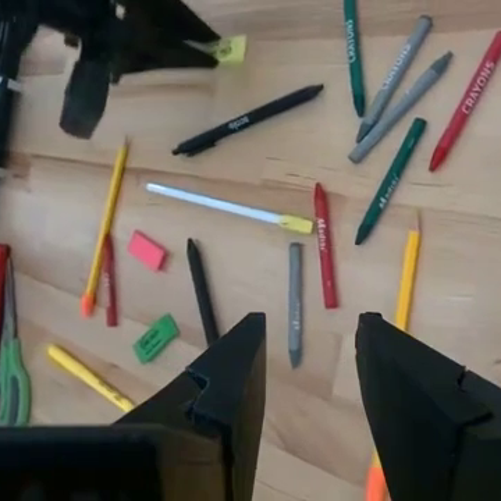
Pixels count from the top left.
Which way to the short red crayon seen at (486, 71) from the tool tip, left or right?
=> right
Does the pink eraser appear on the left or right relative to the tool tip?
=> left
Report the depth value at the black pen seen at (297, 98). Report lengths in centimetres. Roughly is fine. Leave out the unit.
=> 33
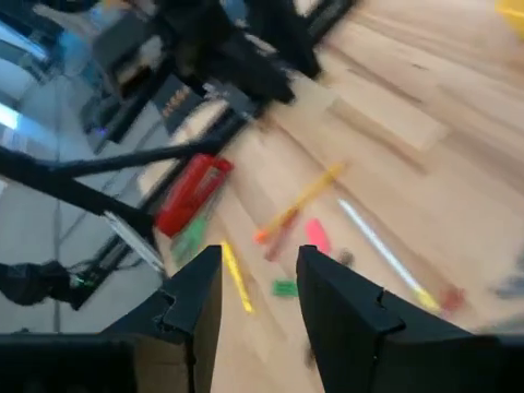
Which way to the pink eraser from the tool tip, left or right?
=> right
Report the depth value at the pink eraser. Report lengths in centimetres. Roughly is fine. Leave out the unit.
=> 48
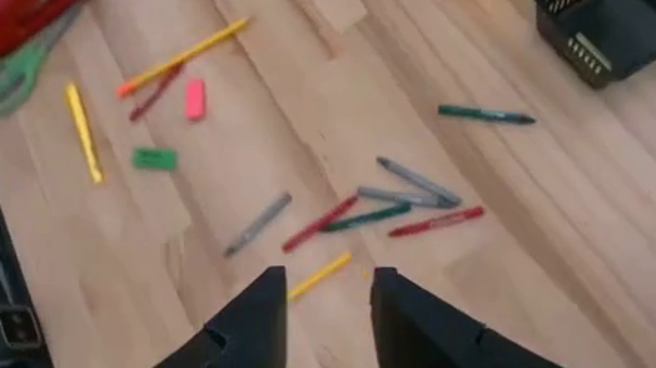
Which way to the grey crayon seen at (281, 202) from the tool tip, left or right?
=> left
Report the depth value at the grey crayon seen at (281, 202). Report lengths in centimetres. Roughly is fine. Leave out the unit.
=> 48
